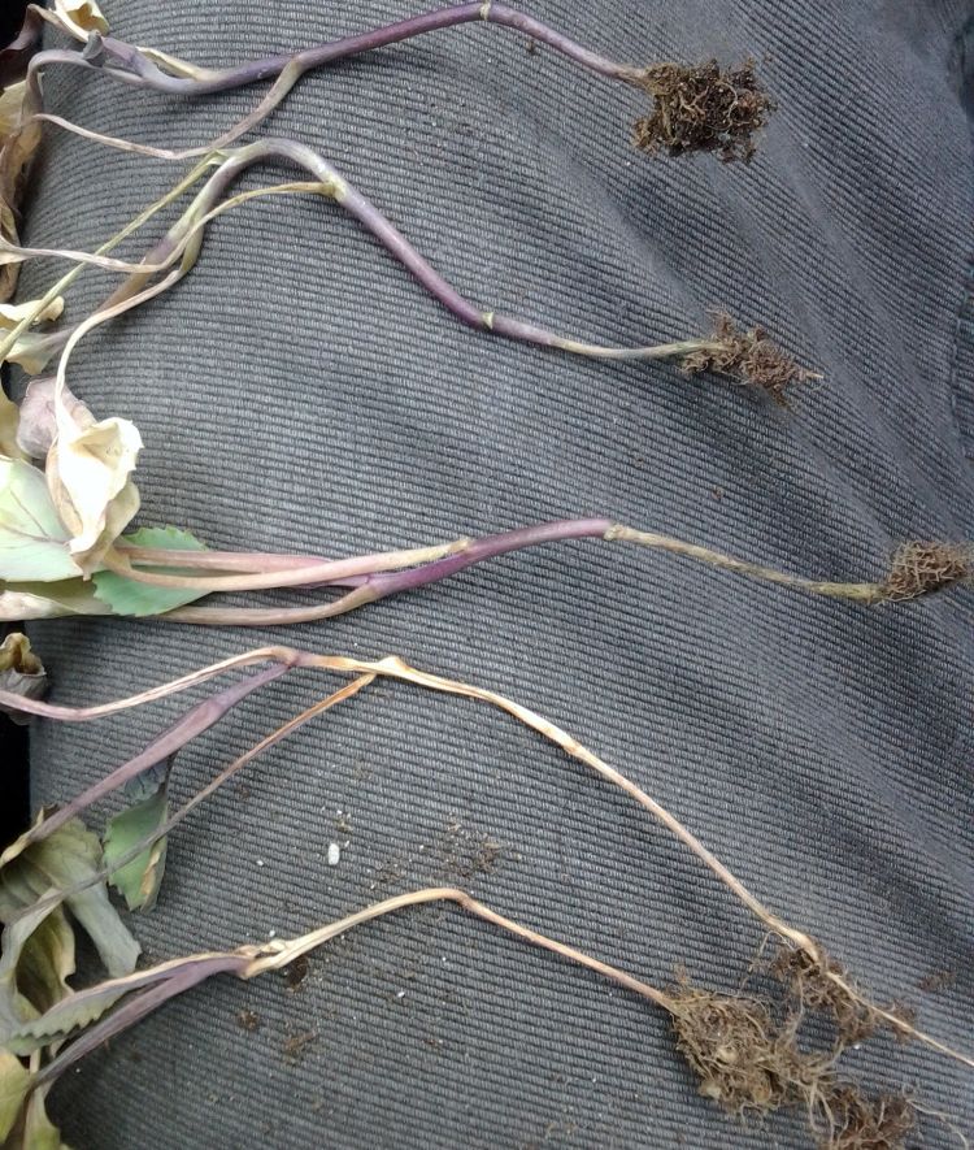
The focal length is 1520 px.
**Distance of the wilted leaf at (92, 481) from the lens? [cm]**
22.1 cm.

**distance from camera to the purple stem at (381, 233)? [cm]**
24.2 cm.

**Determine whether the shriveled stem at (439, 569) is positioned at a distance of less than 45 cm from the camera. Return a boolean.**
True

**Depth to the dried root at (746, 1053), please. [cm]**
22.9 cm.

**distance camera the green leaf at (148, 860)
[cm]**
23.7 cm.

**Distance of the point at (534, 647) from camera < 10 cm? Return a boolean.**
False

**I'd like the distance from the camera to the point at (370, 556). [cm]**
23.8 cm.

